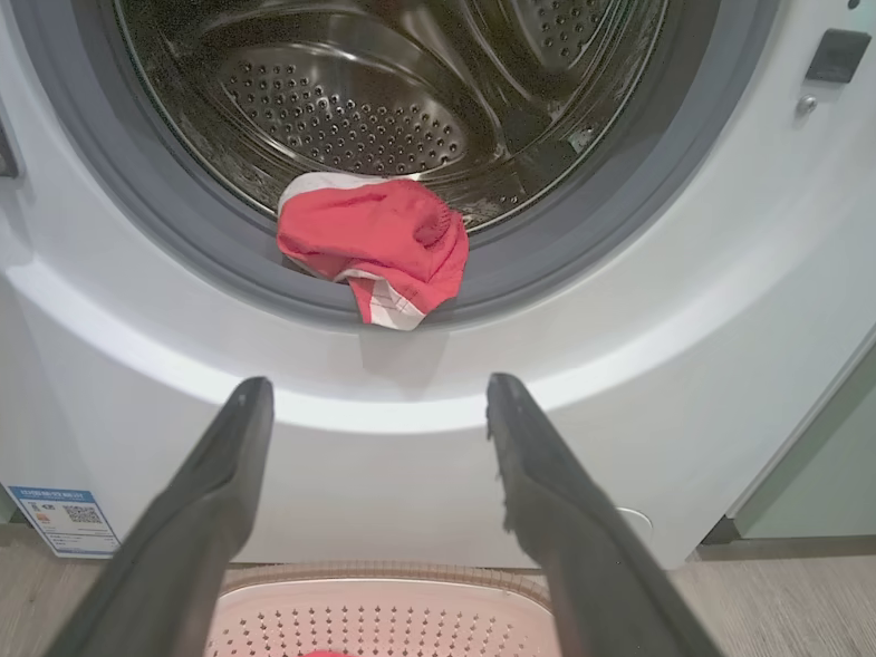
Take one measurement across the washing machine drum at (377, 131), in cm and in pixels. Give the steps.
Physical size ≈ 31.9 cm
Endpoints: (70, 131), (718, 131)
Apparent size = 718 - 70 = 648 px
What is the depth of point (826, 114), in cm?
26.2
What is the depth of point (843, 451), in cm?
41.9
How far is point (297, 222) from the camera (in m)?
0.332
